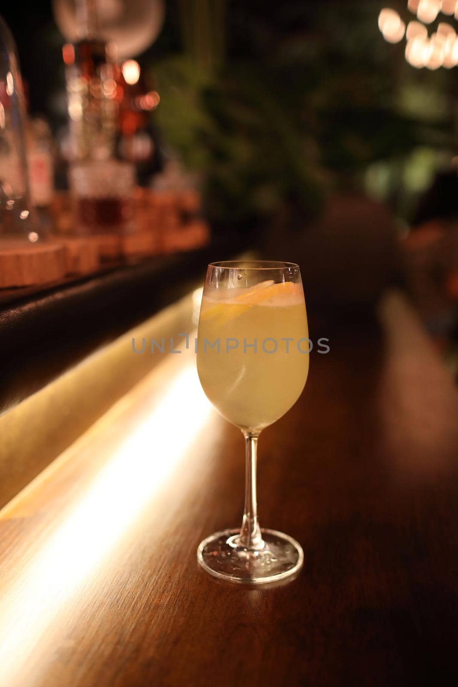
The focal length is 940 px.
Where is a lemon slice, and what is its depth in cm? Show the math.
Position in the image: (246, 301)
Edges: (200, 320), (295, 284)
Apparent span = √((295 - 200)² + (320 - 284)²) = 102 px
Physical span ≈ 6.6 cm
Depth = focal length · physical span / apparent span = 940 · 6.6 / 102 = 60.8 cm
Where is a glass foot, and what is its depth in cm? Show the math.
Position in the image: (250, 560)
Edges: (197, 556), (303, 558)
Apparent span = √((303 - 197)² + (558 - 556)²) = 106 px
Physical span ≈ 6.9 cm
Depth = focal length · physical span / apparent span = 940 · 6.9 / 106 = 61.2 cm
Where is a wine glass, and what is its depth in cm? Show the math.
Position in the image: (252, 395)
Edges: (249, 582), (255, 263)
Apparent span = √((255 - 249)² + (582 - 263)²) = 319 px
Physical span ≈ 21.0 cm
Depth = focal length · physical span / apparent span = 940 · 21.0 / 319 = 61.9 cm
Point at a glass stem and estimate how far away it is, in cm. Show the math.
Position in the image: (250, 497)
Edges: (250, 433), (250, 547)
Apparent span = 547 - 433 = 114 px
Physical span ≈ 7.7 cm
Depth = focal length · physical span / apparent span = 940 · 7.7 / 114 = 63.5 cm
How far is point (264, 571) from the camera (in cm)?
60.7
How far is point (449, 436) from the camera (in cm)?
82.6
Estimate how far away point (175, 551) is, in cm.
62.4
